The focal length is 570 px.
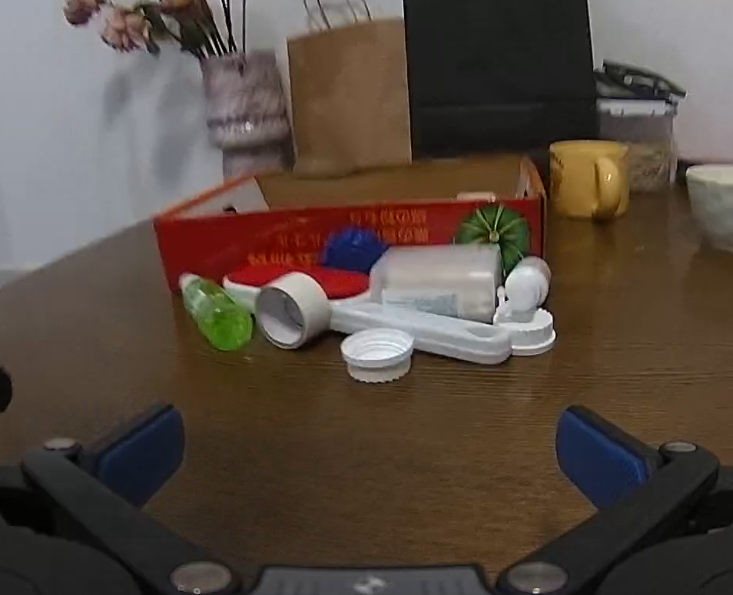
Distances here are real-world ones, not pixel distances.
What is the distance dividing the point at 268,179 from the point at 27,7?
2.986 feet

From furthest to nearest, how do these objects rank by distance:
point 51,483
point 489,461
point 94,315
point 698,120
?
1. point 698,120
2. point 94,315
3. point 489,461
4. point 51,483

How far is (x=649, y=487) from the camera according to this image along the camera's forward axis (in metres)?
0.07

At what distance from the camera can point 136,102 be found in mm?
1022

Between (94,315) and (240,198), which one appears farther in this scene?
(240,198)

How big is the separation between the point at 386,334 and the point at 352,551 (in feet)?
0.52

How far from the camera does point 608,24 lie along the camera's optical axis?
72.0cm

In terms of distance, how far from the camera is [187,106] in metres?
0.99

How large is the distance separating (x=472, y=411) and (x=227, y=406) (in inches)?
5.27

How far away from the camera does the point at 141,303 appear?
484mm

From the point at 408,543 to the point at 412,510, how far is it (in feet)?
0.06

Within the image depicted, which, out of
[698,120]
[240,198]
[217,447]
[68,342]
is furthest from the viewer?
[698,120]

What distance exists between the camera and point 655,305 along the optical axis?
0.37 m

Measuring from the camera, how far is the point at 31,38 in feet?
3.44

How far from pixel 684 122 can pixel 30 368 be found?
0.87m

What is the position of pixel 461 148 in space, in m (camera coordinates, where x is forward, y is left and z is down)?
(0.753, -0.129, -0.202)

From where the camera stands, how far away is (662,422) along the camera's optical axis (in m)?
0.24

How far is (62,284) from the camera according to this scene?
577 millimetres

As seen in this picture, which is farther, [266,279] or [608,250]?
[608,250]

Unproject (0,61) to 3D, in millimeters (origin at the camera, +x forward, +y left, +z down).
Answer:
(1103, 900, -567)

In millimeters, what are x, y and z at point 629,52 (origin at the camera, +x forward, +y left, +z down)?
(726, -389, -359)

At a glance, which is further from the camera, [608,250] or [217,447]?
[608,250]

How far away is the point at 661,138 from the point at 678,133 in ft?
0.38
